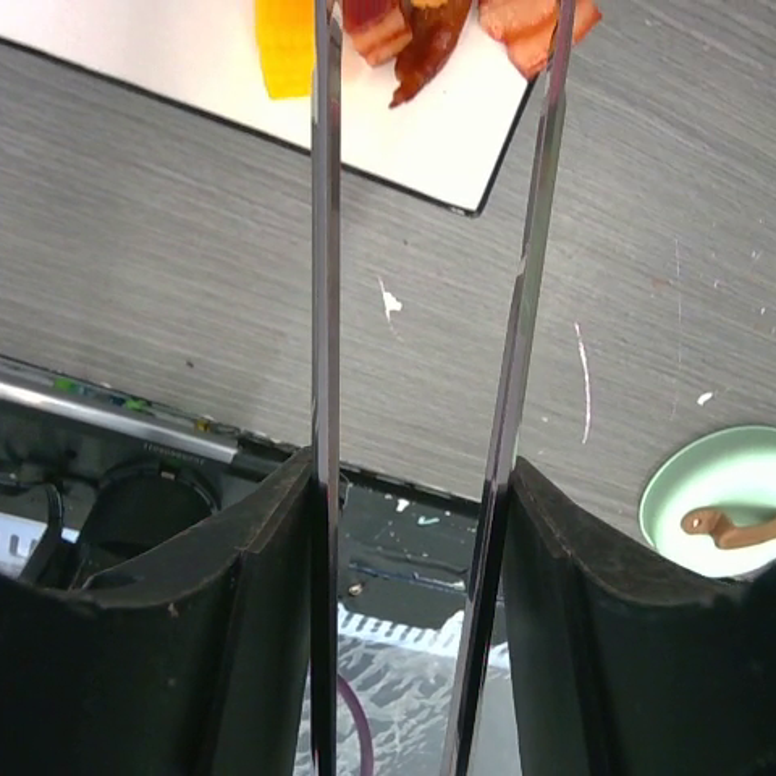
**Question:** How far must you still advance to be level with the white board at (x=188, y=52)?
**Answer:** 16.4 cm more.

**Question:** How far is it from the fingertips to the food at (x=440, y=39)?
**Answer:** Roughly 16.4 cm.

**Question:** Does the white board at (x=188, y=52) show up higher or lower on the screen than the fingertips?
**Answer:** In the image, the white board at (x=188, y=52) appears higher than the fingertips.

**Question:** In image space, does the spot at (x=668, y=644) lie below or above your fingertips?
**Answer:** In the frame, the spot at (x=668, y=644) is below the fingertips.

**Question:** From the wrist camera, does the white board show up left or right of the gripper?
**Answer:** Left, judging by the image.

